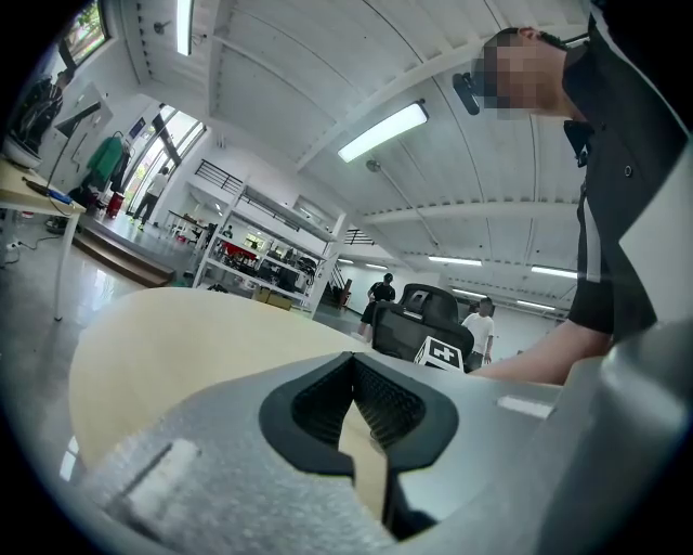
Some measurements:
- Please identify which of the point at 456,278 and the point at 353,189 is nearest the camera.
- The point at 353,189
- Between the point at 317,275 and the point at 403,230, how much farther out is the latter?
- Roughly 2.1 ft
- Which one is more in the foreground, the point at 245,268 or the point at 273,339?
- The point at 273,339
